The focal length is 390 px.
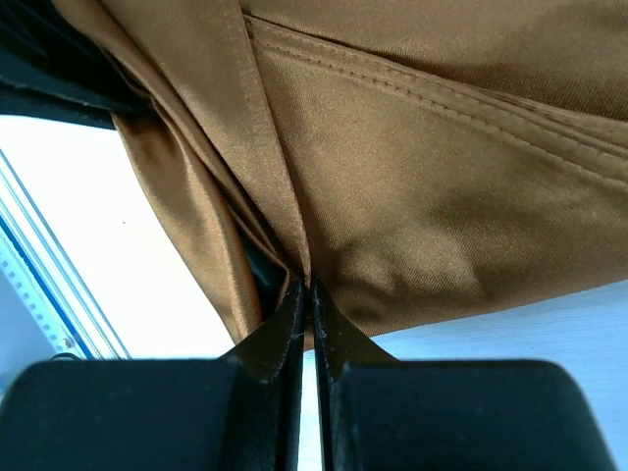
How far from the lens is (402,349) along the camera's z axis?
0.473 ft

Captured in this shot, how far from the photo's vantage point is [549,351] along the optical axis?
0.376 feet

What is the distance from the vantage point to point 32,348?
0.40 m

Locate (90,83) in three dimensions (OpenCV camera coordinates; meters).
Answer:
(-0.076, -0.052, 0.130)

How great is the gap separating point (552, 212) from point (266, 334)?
8.0cm

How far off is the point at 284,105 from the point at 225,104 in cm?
2.3

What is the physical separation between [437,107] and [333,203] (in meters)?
0.05

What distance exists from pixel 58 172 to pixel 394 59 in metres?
0.22

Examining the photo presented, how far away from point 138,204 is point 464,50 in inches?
6.58

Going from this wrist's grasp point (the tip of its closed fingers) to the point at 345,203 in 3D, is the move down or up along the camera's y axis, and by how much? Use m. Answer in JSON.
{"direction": "up", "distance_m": 0.032}

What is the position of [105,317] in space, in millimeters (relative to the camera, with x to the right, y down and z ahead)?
(-152, 60, 280)

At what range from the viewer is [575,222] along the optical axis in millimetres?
97

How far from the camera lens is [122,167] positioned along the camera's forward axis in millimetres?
194

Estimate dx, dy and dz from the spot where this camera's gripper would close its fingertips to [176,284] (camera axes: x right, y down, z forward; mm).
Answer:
(-73, 5, 61)

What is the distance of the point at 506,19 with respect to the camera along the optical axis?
0.291 ft

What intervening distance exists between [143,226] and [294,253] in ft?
0.34

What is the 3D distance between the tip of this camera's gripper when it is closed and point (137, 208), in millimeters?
109

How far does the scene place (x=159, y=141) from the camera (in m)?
0.15

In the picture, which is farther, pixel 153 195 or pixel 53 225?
pixel 53 225

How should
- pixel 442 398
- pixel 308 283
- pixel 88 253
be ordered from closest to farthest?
pixel 442 398, pixel 308 283, pixel 88 253

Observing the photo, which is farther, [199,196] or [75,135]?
[75,135]

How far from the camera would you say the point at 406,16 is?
0.326 ft

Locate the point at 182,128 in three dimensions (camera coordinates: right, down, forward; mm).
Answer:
(-48, -40, 141)

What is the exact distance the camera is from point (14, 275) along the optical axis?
0.34 m

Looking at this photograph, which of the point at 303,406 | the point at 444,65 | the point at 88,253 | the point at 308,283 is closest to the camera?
the point at 444,65

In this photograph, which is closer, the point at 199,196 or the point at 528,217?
the point at 528,217

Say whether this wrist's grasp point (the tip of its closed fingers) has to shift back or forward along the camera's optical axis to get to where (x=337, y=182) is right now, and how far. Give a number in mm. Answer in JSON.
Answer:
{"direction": "back", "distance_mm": 21}
